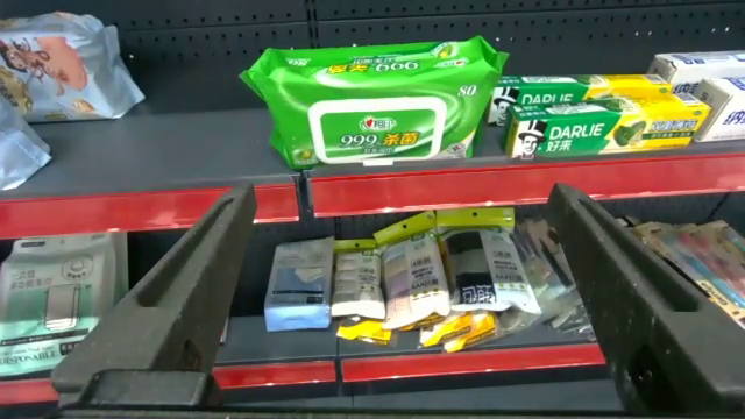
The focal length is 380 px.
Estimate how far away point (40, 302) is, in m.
0.707
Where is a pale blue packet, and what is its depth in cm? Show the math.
Position in the image: (298, 291)
Endpoints: (296, 328), (300, 242)
Span in the image = √((300 - 296)² + (328 - 242)²) = 86 px
Real span ≈ 17.8 cm
Distance = focal length × real span / span in the image = 380 × 17.8 / 86 = 78.7 cm
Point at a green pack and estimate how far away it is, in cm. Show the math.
Position in the image: (381, 104)
Endpoints: (269, 110), (491, 96)
Span in the image = √((491 - 269)² + (110 - 96)²) = 222 px
Real span ≈ 18.7 cm
Distance = focal length × real span / span in the image = 380 × 18.7 / 222 = 32.0 cm
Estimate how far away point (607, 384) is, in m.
0.931
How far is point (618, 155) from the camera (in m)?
0.380
